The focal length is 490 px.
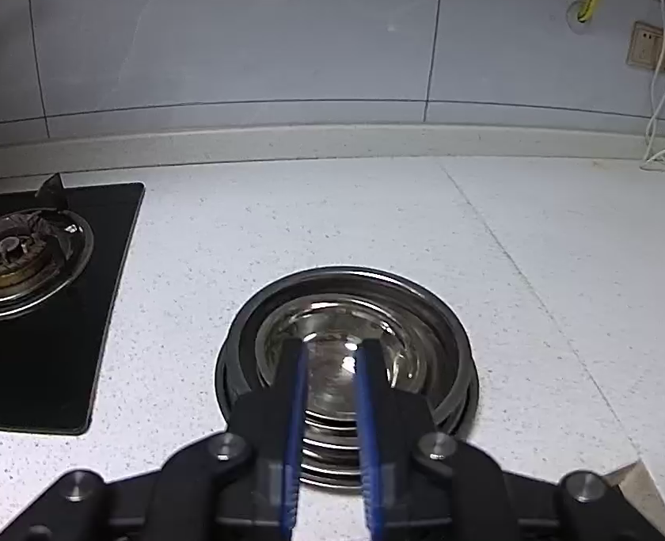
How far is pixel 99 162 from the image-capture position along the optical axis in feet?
2.17

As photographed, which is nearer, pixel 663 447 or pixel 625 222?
pixel 663 447

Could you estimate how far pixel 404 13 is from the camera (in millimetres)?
617

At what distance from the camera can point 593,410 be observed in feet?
1.22

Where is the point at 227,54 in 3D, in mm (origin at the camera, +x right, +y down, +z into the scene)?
(-146, -297, 614)

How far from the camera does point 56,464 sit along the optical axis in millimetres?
306

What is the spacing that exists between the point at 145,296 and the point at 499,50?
62.0 centimetres

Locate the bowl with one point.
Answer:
(350, 351)

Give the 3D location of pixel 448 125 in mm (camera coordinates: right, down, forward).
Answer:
(186, -228, 735)

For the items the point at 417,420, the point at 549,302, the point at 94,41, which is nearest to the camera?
the point at 417,420

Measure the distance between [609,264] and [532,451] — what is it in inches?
12.41

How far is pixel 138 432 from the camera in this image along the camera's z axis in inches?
13.43

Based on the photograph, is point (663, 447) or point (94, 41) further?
point (94, 41)

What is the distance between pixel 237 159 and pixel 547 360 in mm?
508

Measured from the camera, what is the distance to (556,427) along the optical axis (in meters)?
0.36

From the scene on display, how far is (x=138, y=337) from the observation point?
42.0 cm

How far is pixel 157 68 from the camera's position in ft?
1.99

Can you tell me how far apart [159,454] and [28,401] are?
0.421ft
